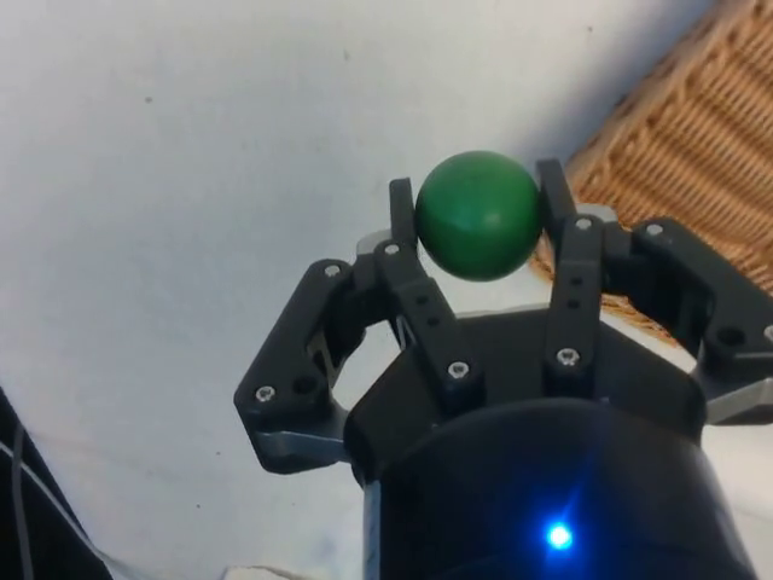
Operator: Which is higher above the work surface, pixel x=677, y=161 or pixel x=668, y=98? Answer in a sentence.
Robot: The one that's higher is pixel x=668, y=98.
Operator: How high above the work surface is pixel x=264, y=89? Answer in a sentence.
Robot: Measured up from the work surface, pixel x=264, y=89 is at 0 in.
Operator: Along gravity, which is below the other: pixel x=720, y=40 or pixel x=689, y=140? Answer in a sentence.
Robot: The one that's lower is pixel x=689, y=140.
